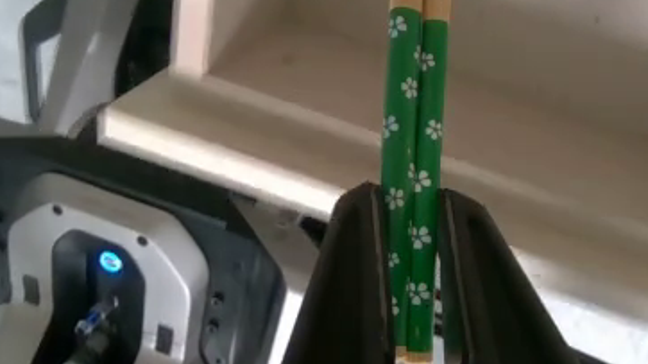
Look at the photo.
- range to the spot at pixel (x=507, y=151): 340 millimeters
- depth order the spot at pixel (x=530, y=17) vs the spot at pixel (x=493, y=192) - farther: the spot at pixel (x=530, y=17)
- point-to-point distance the spot at pixel (x=477, y=113)–the spot at pixel (x=133, y=135): 209 millimeters
- camera-nearest of the spot at pixel (x=477, y=113) and the spot at pixel (x=133, y=135): the spot at pixel (x=133, y=135)
- distance the spot at pixel (x=493, y=192) to the spot at pixel (x=230, y=138): 139 millimeters
